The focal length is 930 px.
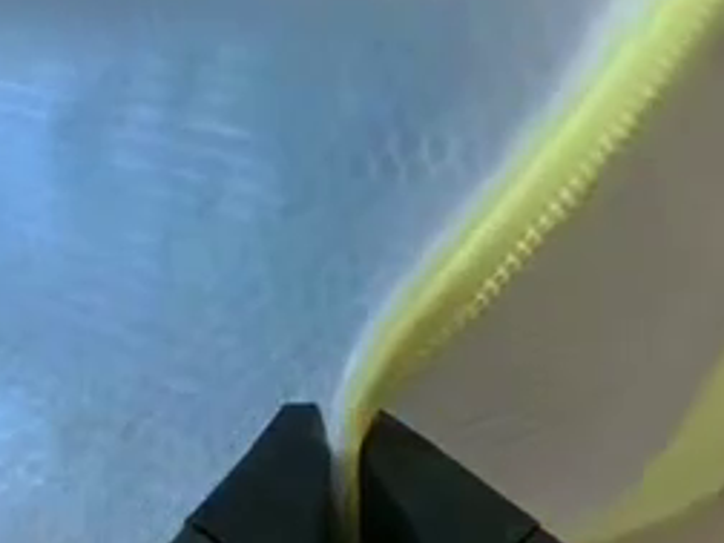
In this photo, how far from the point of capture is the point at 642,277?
0.833 ft

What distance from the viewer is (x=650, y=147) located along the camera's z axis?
26.5 centimetres

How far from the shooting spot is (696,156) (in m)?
0.27

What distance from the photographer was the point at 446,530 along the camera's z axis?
0.247 feet

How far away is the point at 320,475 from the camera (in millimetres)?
86

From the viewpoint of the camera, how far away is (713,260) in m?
0.26

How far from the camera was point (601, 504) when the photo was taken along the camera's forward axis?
234 mm

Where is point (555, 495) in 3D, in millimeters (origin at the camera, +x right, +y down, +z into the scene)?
(46, 55, 234)

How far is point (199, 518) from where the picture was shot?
75 mm

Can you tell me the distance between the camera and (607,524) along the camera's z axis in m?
0.23
